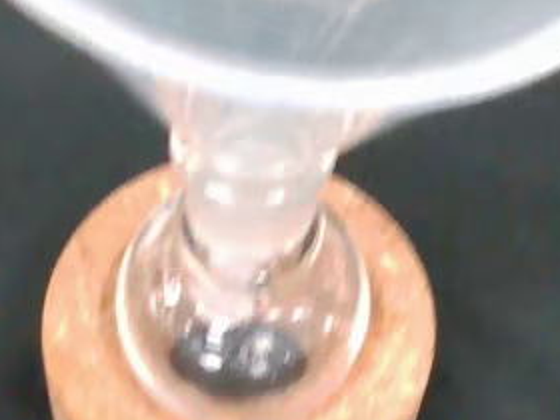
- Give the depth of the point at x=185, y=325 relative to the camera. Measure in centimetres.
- Somewhere near 23 cm.
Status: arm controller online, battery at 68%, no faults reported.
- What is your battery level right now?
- 68%
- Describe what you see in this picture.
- A translucent funnel sits in the neck of a round clear glass flask with something dark at its bottom, resting on a cork ring against a black background.
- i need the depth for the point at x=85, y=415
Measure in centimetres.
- About 23 cm from the camera.
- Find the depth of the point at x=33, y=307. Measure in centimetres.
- 28 cm or so.
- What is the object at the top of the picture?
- It looks like a translucent plastic funnel with a pale rim.
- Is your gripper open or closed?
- Can't tell; no gripper is visible
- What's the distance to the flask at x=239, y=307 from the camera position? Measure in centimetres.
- The depth is 23 cm.
